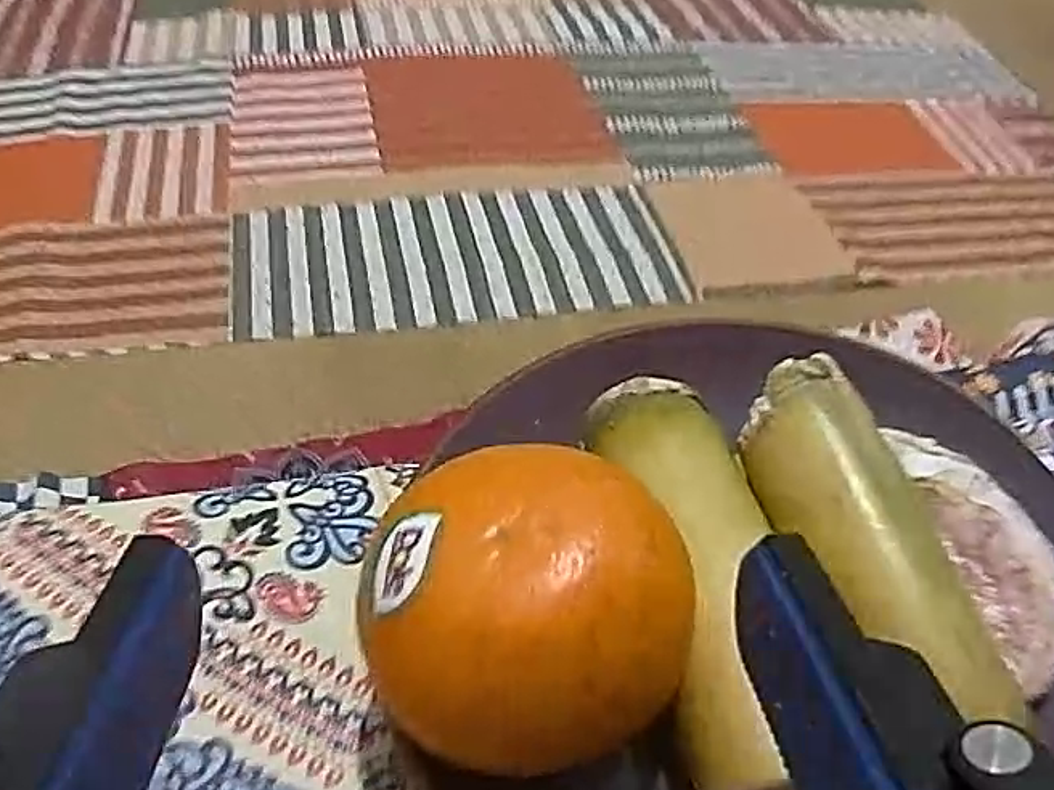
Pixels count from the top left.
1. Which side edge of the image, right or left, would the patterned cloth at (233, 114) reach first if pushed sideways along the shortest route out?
Left.
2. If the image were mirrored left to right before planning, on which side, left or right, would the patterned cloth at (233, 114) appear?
Right.
